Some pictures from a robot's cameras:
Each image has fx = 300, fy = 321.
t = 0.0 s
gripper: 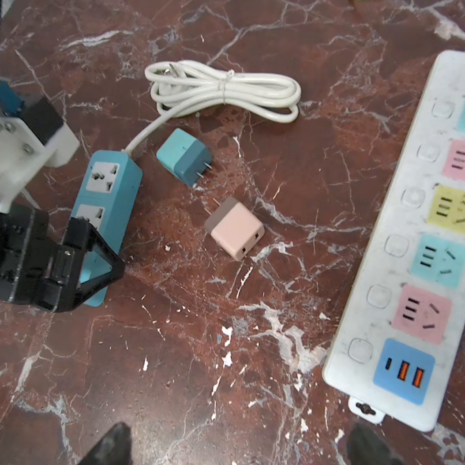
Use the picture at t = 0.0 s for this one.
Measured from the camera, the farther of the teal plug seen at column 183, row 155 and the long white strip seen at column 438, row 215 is the teal plug.
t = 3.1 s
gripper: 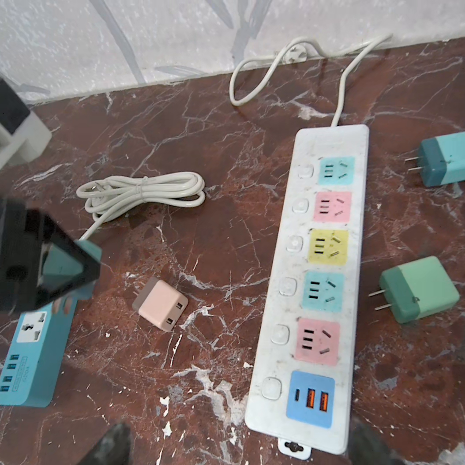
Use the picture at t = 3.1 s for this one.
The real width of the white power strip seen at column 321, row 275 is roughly 7.8 cm.
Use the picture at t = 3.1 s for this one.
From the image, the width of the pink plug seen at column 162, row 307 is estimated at 5.0 cm.
